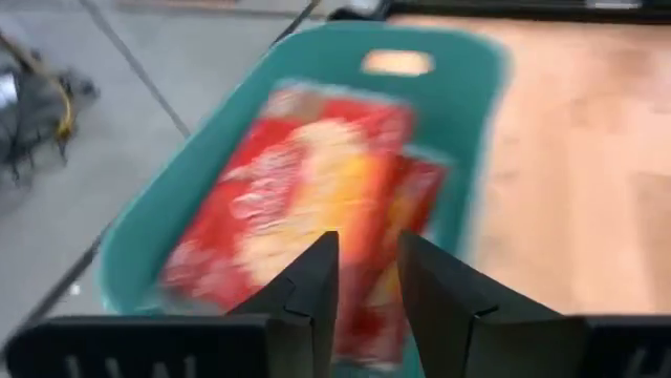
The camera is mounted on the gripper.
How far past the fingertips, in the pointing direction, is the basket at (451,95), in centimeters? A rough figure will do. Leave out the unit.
21
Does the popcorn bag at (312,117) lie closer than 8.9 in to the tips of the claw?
Yes.
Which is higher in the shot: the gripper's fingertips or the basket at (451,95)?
The basket at (451,95).
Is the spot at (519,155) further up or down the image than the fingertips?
Up.
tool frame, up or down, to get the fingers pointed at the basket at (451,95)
up
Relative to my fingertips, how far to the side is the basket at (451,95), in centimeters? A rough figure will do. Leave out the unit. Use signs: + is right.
9
